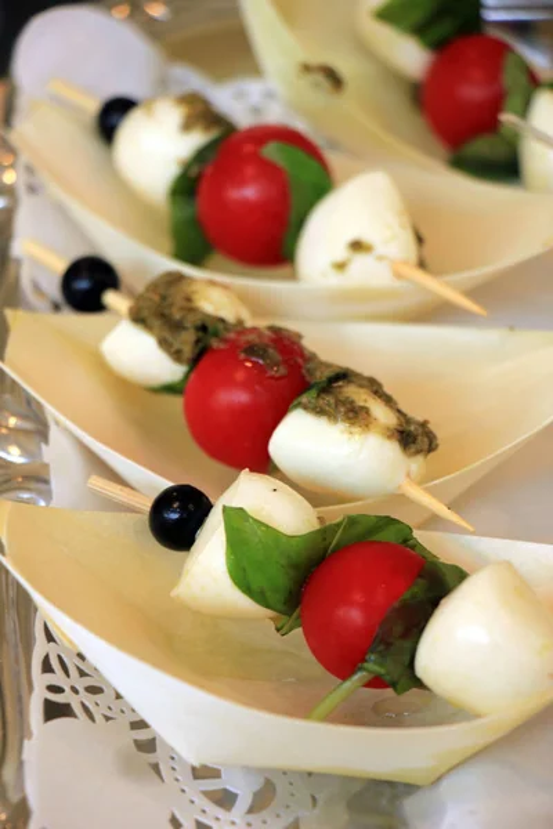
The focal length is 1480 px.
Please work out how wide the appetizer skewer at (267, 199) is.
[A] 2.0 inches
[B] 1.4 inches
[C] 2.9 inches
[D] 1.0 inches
B

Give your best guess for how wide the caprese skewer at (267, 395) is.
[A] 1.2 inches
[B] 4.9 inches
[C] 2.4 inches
A

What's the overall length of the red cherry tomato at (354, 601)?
1.0 inches.

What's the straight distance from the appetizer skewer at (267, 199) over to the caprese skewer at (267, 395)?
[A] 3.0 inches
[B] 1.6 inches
A

